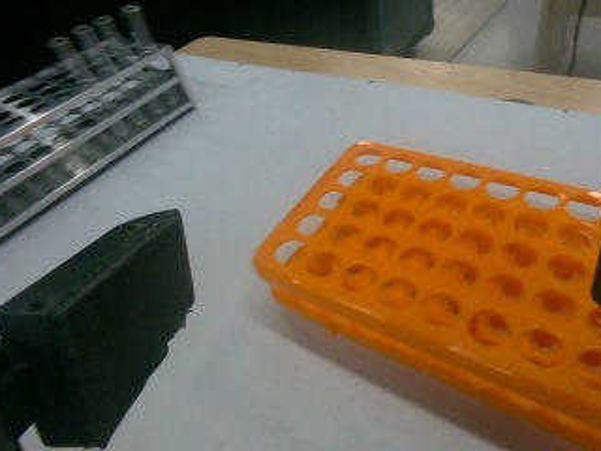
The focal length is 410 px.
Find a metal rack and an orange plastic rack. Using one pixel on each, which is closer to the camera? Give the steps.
Metal rack: at (59, 123), depth ≈ 36.6 cm
Orange plastic rack: at (431, 252), depth ≈ 21.2 cm
Comparison: 21.2 < 36.6
Closer: orange plastic rack
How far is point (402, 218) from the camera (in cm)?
23.7
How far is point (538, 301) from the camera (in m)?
0.18
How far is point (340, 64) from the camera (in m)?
0.54
